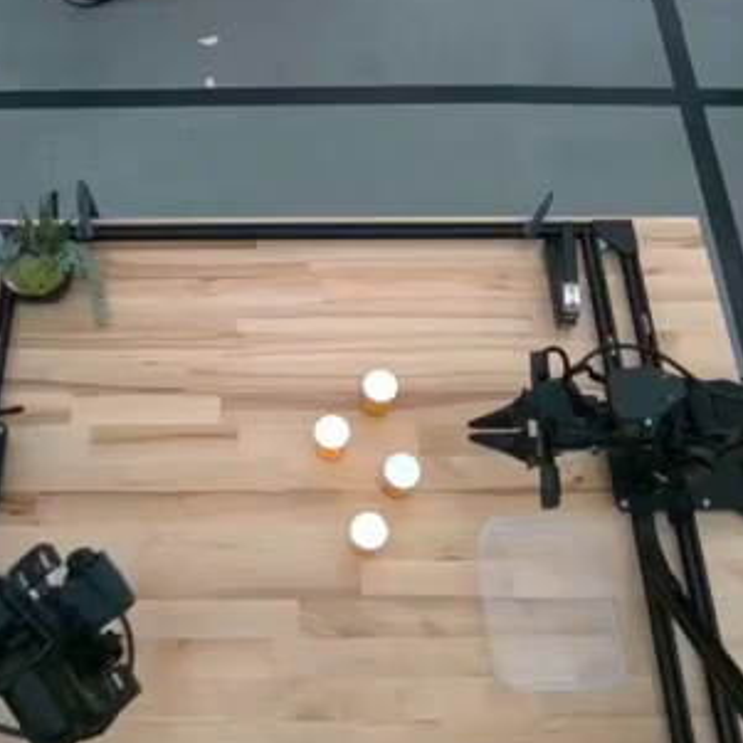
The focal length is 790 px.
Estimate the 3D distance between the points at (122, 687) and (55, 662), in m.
0.098
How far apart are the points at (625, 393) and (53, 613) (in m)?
0.599
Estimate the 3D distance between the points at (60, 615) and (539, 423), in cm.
56.1
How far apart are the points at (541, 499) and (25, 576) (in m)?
0.549
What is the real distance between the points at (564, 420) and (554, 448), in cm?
7.6
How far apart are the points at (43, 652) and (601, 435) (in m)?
0.615
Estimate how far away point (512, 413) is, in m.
0.926
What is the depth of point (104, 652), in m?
0.747
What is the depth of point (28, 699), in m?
0.615
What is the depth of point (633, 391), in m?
0.808
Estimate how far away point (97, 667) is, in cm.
75.3
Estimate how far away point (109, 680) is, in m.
0.725
